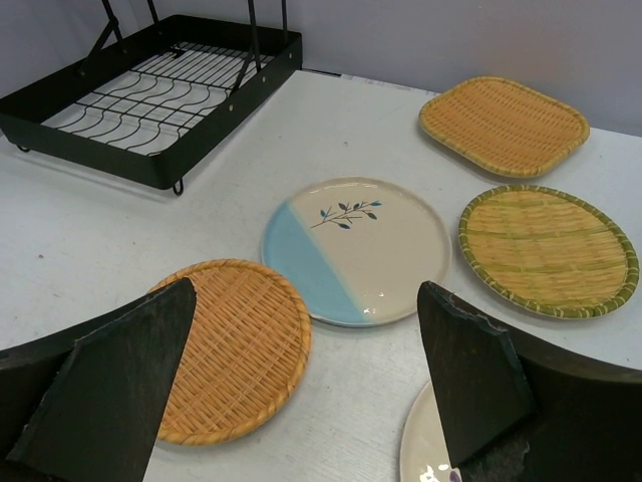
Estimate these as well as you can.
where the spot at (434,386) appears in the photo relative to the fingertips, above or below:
Below.
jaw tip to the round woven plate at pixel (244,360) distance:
22.9 centimeters.
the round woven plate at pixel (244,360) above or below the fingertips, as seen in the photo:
Below.
